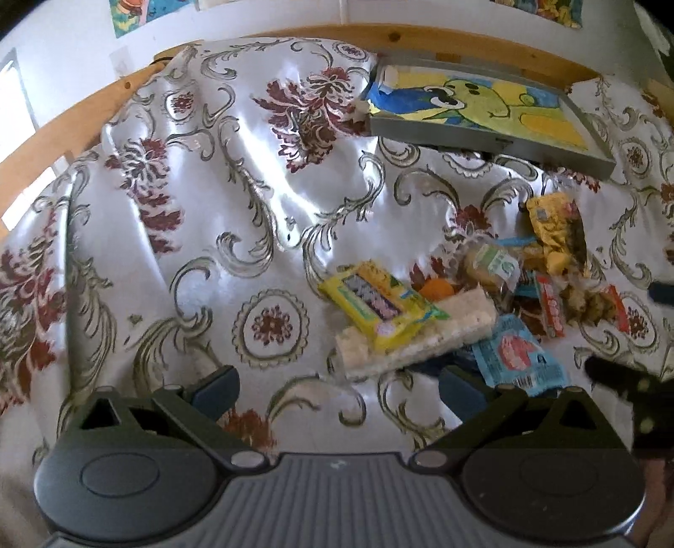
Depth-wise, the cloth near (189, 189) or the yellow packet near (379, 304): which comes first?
the yellow packet
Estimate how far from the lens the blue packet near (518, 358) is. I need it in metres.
~0.21 m
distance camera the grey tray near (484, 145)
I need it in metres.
~0.33 m
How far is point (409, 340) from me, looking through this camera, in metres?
~0.22 m
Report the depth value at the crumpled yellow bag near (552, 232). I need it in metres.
~0.29 m
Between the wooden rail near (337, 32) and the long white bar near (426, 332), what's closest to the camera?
the long white bar
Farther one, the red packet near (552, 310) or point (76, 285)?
the red packet near (552, 310)
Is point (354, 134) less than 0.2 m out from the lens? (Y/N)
N
